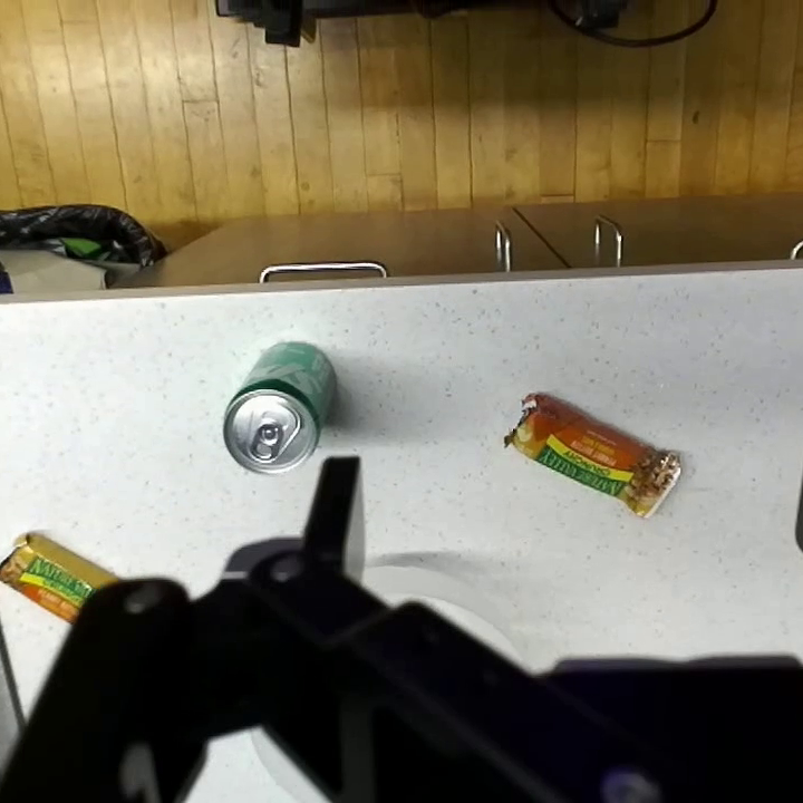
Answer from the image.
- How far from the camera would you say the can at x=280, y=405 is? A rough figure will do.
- 474 mm
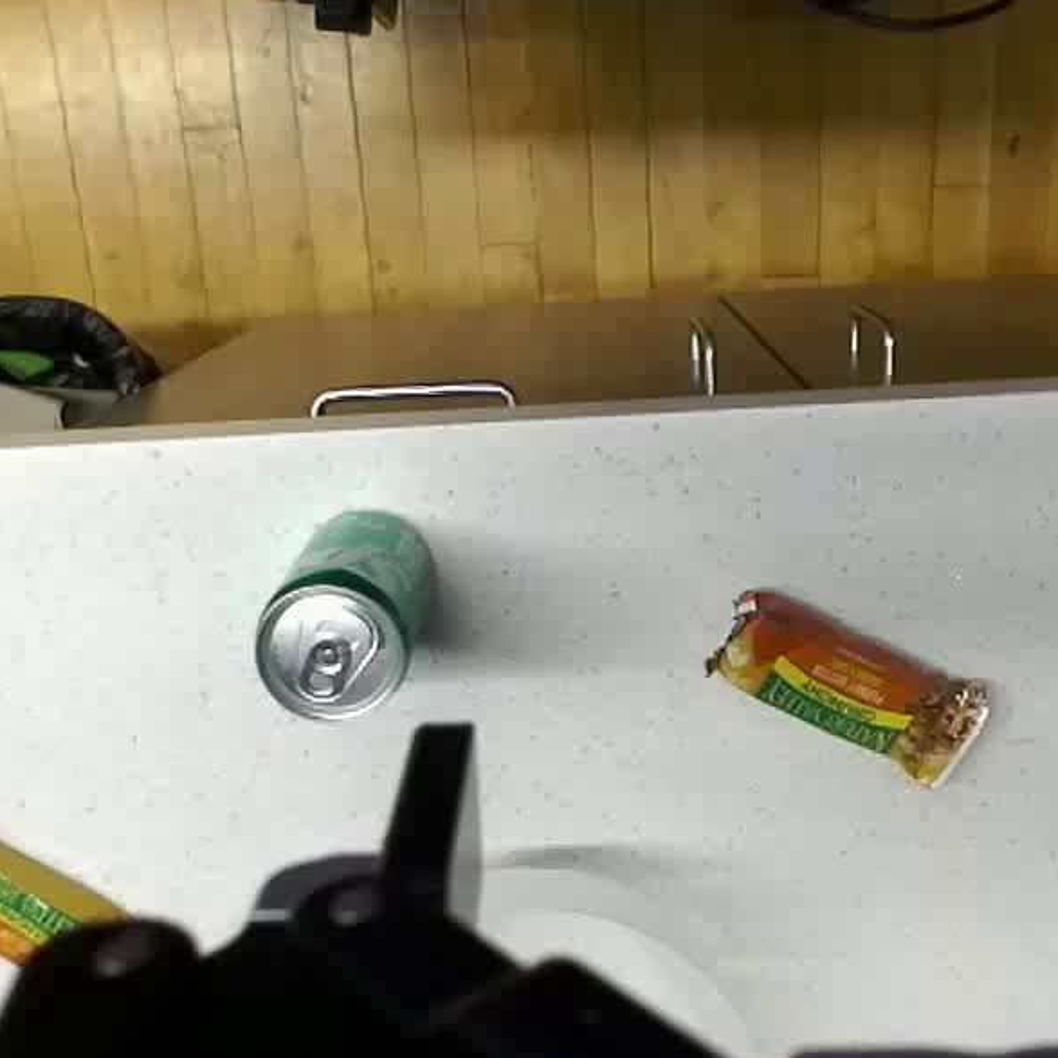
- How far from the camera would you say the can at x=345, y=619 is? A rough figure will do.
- 479 mm
